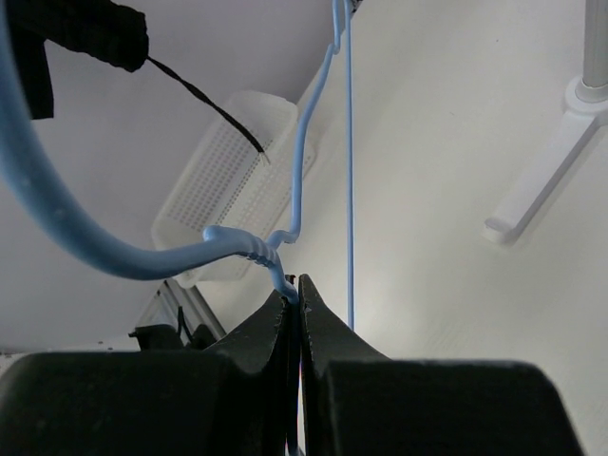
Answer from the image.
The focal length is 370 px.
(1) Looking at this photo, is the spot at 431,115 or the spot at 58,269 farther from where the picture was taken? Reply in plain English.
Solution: The spot at 58,269.
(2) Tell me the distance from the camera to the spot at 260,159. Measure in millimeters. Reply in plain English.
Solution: I'd estimate 783 millimeters.
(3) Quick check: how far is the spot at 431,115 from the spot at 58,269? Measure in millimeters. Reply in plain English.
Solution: The distance is about 728 millimeters.
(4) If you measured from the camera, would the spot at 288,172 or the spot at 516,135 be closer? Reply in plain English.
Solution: It looks like the spot at 516,135 is nearer.
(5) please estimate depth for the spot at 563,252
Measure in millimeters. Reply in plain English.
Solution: Its depth is about 364 millimeters.
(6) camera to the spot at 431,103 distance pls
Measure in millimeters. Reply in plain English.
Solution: The camera is 540 millimeters from the spot at 431,103.
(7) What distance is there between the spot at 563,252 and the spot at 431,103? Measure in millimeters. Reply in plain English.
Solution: Around 281 millimeters.
